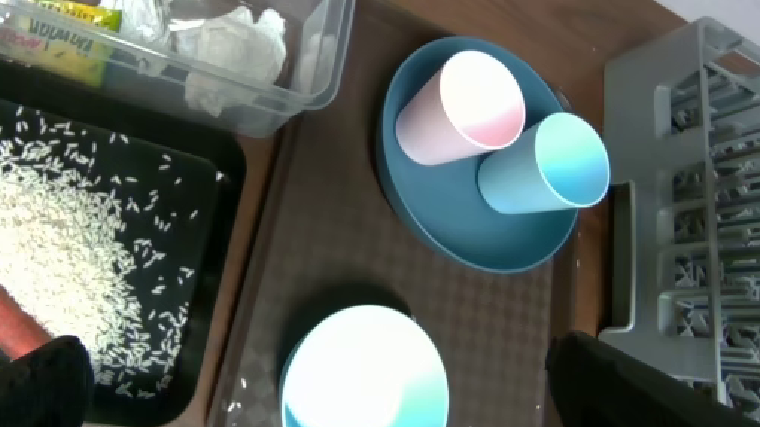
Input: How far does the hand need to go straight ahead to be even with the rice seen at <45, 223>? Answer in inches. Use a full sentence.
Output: Counting only the direction the gripper points, the rice seen at <45, 223> is ahead of the jaw tips by 7.6 inches.
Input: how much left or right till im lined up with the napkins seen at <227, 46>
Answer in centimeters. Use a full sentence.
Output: The left/right gap between the gripper fingers and the napkins seen at <227, 46> measures 6.3 centimeters to the left.
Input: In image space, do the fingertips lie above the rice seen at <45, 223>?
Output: No.
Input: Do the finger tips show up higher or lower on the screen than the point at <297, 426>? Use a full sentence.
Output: The finger tips are higher in the image.
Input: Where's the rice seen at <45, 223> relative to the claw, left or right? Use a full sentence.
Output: In this image, the rice seen at <45, 223> sits on the gripper's left.
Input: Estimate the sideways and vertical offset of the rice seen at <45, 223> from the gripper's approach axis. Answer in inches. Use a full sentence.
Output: The alignment correction needed for the rice seen at <45, 223> in the end effector's frame is 6.7 inches to the left and 3.2 inches down.
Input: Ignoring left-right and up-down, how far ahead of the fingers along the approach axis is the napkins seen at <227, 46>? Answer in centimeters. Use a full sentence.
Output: The approach depth from the fingertips to the napkins seen at <227, 46> is about 28.3 centimeters.
